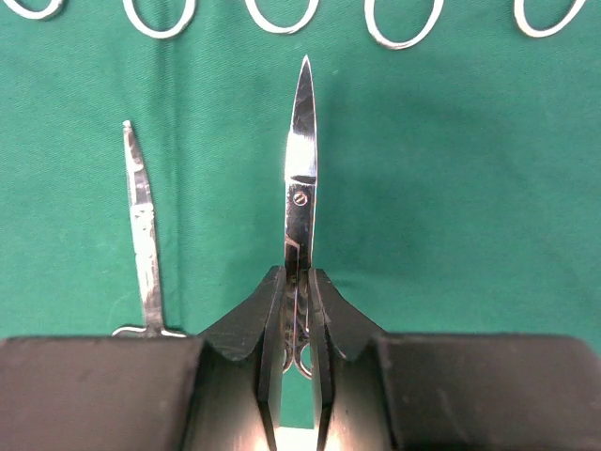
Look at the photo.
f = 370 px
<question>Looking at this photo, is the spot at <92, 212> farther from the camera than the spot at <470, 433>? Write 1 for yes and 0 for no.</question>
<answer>1</answer>
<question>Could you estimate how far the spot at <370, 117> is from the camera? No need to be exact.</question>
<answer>Approx. 6 in</answer>
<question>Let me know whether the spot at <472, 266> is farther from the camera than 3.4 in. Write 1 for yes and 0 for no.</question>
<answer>1</answer>
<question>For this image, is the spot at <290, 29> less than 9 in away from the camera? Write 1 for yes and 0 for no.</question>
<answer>1</answer>
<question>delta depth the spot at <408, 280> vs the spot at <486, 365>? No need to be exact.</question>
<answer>Approx. 6 in</answer>
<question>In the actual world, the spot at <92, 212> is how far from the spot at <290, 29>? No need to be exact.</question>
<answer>Approx. 5 in</answer>
